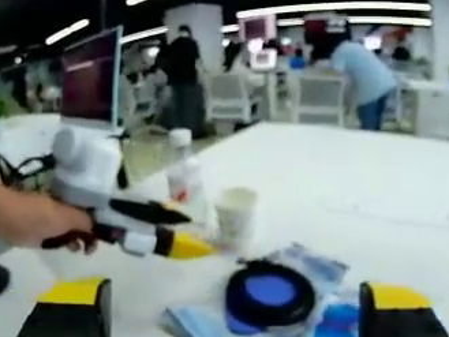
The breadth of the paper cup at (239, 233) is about 5.4 centimeters.
